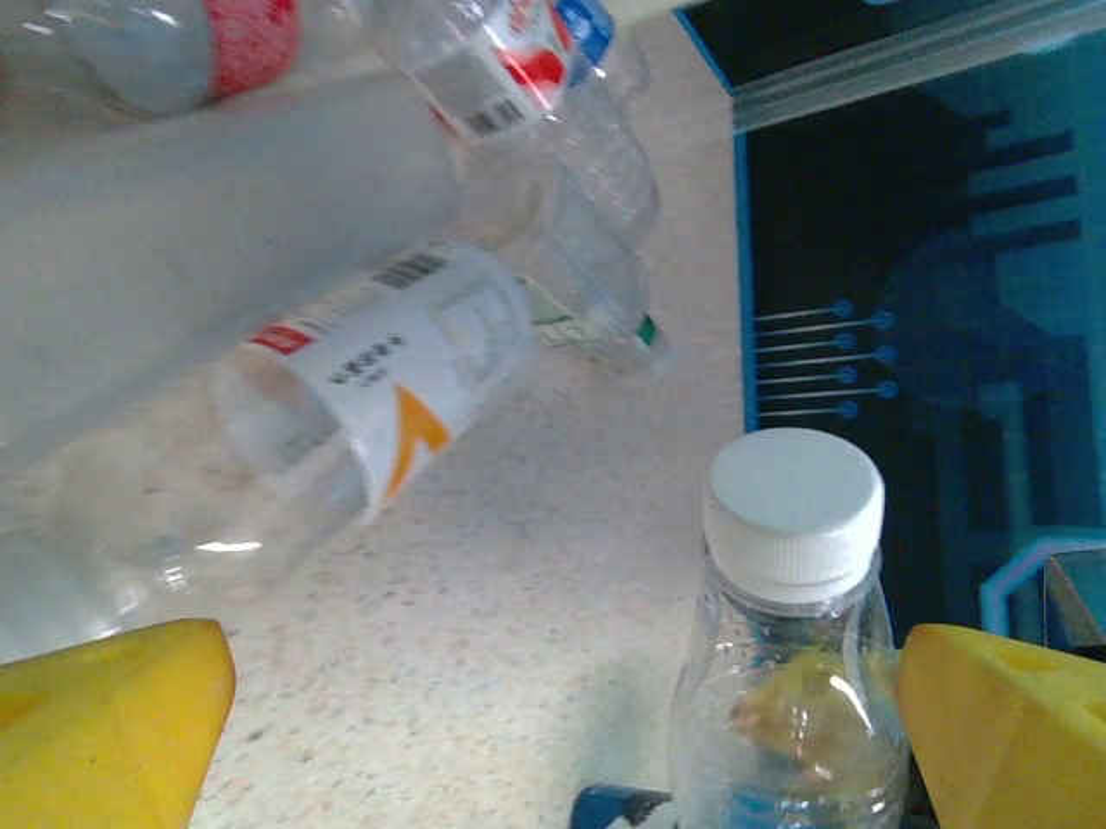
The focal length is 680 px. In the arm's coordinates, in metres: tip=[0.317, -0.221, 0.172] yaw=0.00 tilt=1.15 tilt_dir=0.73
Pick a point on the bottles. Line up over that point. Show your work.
Bottles: at (372, 406)
Where the gripper would land: (51, 596)
Gap right in the picture ~ 0.047 m
Gap up in the picture ~ 0.052 m
Picture right, in the arm's axes = (cos(yaw), sin(yaw)) = (cos(0.00), sin(0.00)) = (1.000, 0.000)
Picture up, in the arm's axes = (-sin(yaw), cos(yaw)) = (0.000, 1.000)
Move = gap right * picture right + gap up * picture up = 0.047 * (1.000, 0.000) + 0.052 * (0.000, 1.000) = (0.047, 0.052) m
New position = tip + move = (0.317, -0.221) + (0.047, 0.052) = (0.364, -0.169) m
Length of the move = sqrt(0.047**2 + 0.052**2) = 0.070 m
Lined up before the move (within 0.02 m)? 0.070 >= 0.02, so no
